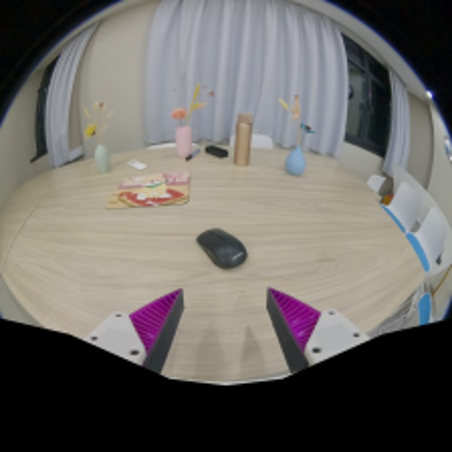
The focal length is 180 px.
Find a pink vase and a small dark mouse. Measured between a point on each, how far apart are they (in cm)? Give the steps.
Pink vase: at (184, 132), depth ≈ 65.7 cm
Small dark mouse: at (222, 249), depth ≈ 30.8 cm
Offset across the image ≈ 46.7 cm
Depth offset = 65.7 - 30.8 = 34.9 cm
Straight-line distance = √(offset across the image² + depth offset²) = √(46.7² + 34.9²) = 58.3 cm
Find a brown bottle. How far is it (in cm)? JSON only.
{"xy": [243, 130], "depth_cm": 59.7}
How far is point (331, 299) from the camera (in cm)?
25.9
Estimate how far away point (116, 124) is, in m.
1.048
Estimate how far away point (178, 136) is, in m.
0.668
